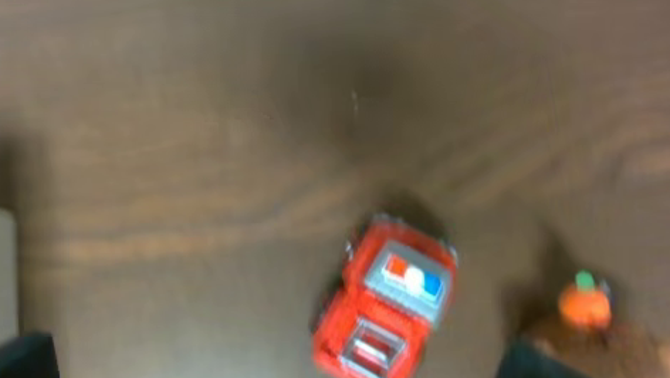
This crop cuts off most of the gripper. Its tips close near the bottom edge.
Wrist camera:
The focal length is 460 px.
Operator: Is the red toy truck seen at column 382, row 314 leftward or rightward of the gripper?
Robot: Right
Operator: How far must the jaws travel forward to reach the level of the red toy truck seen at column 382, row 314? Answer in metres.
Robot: 0.119 m
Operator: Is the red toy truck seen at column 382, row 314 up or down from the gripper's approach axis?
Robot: Down
